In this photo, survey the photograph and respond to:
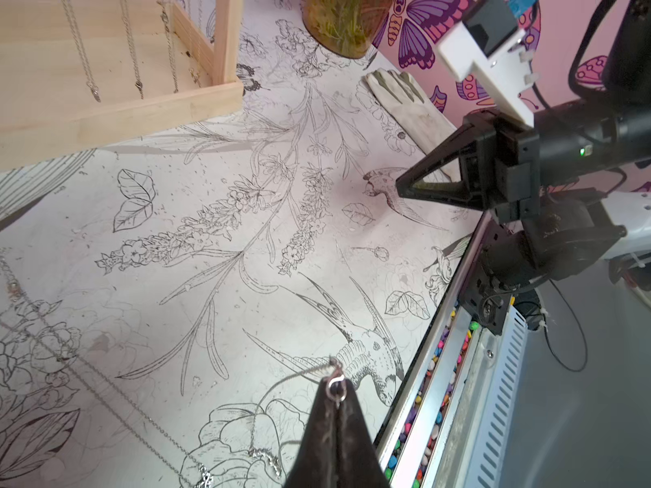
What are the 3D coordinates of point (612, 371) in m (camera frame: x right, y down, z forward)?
(0.463, 0.191, 0.423)

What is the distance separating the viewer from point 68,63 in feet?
1.003

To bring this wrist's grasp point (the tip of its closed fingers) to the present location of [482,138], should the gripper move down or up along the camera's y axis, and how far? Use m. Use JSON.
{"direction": "up", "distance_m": 0.127}

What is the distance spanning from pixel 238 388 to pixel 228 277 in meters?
0.095

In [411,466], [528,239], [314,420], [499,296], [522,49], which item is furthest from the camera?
[499,296]

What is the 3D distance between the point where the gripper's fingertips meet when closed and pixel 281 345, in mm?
181

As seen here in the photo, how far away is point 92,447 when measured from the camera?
7.67 inches

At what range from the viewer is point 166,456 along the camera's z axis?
0.206 m

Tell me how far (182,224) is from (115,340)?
0.354 feet

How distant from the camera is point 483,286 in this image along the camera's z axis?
381mm

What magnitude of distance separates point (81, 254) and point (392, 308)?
306mm

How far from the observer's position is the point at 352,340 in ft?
0.965

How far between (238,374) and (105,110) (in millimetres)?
256

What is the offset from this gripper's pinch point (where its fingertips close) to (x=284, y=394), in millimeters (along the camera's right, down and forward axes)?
(-41, 77, 153)

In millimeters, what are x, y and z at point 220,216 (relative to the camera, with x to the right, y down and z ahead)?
(-111, -28, 299)

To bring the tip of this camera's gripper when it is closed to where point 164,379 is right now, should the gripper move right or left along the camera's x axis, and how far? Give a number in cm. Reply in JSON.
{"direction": "left", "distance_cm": 13.0}

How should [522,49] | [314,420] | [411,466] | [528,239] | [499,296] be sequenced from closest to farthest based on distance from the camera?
[314,420] < [522,49] < [411,466] < [528,239] < [499,296]

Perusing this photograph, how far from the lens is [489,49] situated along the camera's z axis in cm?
18.7

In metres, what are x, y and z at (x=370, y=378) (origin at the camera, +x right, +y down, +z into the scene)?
(0.047, 0.130, 0.284)

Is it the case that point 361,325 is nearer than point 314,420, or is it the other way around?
point 314,420

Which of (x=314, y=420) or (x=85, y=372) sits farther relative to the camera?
(x=85, y=372)

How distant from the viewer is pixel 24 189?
0.798ft

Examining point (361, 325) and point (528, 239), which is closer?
point (361, 325)

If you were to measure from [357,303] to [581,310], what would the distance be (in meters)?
0.438

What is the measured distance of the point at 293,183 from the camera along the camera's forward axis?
0.354 m

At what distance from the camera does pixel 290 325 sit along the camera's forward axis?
0.277 m

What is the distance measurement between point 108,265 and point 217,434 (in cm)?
16.0
